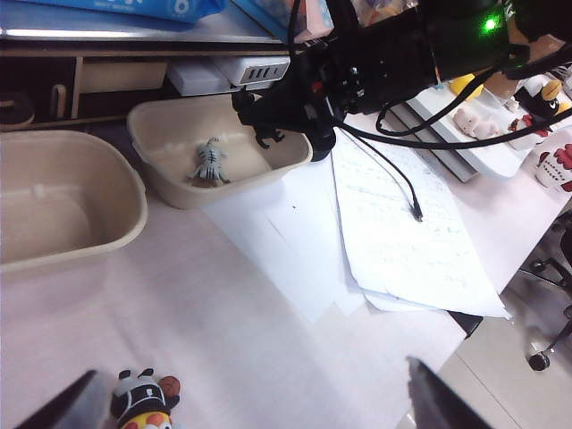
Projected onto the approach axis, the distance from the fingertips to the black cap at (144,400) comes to 3.7 inches.
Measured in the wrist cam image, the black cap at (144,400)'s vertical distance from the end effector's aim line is 5.3 inches down.
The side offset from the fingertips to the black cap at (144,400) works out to 3.2 inches left.
